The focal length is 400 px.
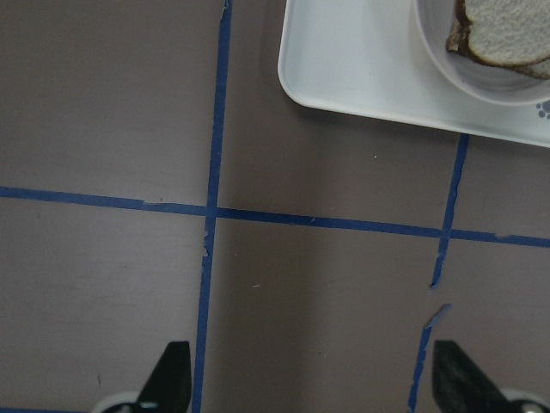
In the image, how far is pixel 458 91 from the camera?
38.2cm

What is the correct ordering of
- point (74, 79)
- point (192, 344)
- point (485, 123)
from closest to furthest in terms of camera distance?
point (74, 79) < point (485, 123) < point (192, 344)

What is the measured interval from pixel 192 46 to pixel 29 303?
29.5 centimetres

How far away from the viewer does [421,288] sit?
1.376 ft

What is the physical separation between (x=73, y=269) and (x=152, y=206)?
0.10 meters

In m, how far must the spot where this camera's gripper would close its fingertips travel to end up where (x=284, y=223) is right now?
0.24

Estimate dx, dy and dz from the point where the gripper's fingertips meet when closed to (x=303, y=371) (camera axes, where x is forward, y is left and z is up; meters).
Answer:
(0.271, -0.016, -0.119)

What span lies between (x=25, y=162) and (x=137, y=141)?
0.10 meters

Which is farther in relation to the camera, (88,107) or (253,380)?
(253,380)

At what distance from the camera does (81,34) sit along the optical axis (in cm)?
34.7

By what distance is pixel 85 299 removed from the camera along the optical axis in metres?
0.40

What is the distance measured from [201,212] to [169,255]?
0.175ft

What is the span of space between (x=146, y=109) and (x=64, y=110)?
0.07 metres

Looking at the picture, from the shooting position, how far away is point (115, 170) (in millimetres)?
374

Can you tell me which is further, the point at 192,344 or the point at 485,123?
the point at 192,344

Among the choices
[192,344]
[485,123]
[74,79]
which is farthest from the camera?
[192,344]

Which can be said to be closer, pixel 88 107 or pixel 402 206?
pixel 88 107

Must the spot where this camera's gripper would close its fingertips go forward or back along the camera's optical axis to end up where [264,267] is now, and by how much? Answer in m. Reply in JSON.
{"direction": "forward", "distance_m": 0.244}

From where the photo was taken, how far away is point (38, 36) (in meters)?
0.34

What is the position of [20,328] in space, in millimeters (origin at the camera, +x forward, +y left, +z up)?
(398, 258, -120)

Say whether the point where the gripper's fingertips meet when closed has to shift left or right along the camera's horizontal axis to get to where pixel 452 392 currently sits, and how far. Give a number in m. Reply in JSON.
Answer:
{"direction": "right", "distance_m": 0.045}

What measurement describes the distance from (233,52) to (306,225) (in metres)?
0.18

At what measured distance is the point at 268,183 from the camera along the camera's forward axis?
0.39 m

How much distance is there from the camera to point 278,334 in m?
0.42

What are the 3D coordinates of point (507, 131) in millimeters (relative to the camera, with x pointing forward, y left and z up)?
(393, -227, 76)

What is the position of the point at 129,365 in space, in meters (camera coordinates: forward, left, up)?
(0.415, 0.154, -0.164)

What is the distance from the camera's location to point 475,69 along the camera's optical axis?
0.38 meters
